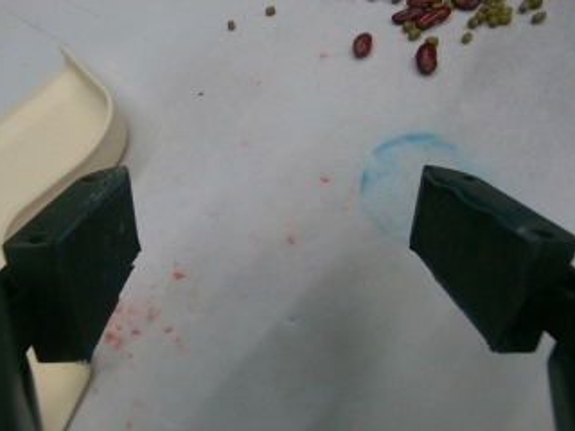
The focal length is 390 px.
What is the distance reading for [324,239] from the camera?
0.479 ft

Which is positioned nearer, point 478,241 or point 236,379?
point 478,241

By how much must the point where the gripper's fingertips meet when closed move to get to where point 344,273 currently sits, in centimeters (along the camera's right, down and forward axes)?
(2.4, 2.5, 3.1)

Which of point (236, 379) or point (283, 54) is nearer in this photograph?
point (236, 379)

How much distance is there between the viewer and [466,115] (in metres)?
0.161

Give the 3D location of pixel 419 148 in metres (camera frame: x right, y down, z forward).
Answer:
(0.051, -0.026, 0.158)

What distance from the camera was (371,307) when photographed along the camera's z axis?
0.132 meters

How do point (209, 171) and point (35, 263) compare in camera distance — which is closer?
point (35, 263)

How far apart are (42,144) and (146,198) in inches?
3.15

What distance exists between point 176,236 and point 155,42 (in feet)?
0.436

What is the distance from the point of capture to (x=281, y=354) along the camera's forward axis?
129 mm

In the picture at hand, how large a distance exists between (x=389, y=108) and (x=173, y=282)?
11.5cm

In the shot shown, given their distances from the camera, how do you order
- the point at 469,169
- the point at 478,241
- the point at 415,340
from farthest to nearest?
1. the point at 469,169
2. the point at 415,340
3. the point at 478,241

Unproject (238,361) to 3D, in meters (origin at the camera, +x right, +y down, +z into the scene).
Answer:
(-0.017, 0.049, 0.130)

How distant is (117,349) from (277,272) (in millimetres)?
66

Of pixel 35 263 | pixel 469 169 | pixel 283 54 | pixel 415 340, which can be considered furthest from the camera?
pixel 283 54

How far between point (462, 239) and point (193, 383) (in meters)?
0.095

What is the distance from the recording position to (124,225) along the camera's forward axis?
97mm

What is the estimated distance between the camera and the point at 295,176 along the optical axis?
161 millimetres

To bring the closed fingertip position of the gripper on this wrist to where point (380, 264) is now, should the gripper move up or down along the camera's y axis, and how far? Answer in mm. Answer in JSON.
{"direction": "down", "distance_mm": 22}

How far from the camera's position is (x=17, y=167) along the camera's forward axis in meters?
0.193

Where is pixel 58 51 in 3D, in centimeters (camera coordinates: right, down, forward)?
(-14.8, -10.7, 24.0)

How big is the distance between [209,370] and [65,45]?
0.229m

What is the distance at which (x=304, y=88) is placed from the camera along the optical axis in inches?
7.25

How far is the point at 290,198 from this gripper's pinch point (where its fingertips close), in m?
0.049

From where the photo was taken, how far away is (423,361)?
122 millimetres

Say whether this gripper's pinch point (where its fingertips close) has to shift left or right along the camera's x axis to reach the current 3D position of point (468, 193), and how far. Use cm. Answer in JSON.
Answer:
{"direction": "right", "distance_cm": 4.5}
